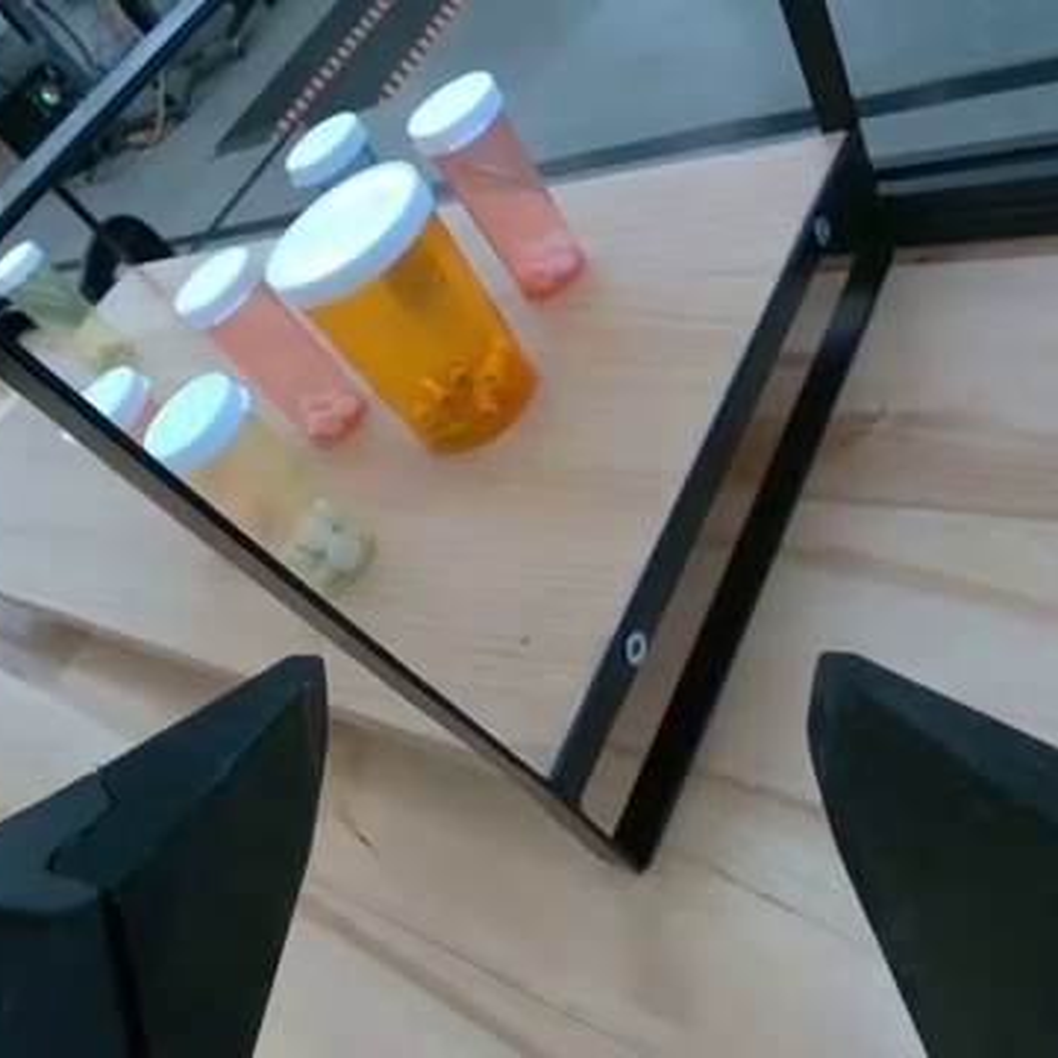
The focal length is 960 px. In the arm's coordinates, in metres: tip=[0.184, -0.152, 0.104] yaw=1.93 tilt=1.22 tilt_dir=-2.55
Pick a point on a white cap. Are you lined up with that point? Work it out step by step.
White cap: pixel (360, 224)
Where the gripper would land, going straight down: (847, 1005)
Offset right in the image ≈ -0.037 m
Offset up in the image ≈ 0.142 m
Image right, in the arm's axes = (cos(yaw), sin(yaw)) = (cos(1.93), sin(1.93)) = (-0.352, 0.936)
Image up, in the arm's axes = (-sin(yaw), cos(yaw)) = (-0.936, -0.352)
Move = offset right * image right + offset up * image up = -0.037 * (-0.352, 0.936) + 0.142 * (-0.936, -0.352) = (-0.120, -0.085) m
New position = tip + move = (0.184, -0.152) + (-0.120, -0.085) = (0.064, -0.237) m
Distance to move = sqrt((-0.120)^2 + (-0.085)^2) = 0.147 m
Lined up (within 0.02 m)? 0.147 >= 0.02, so no
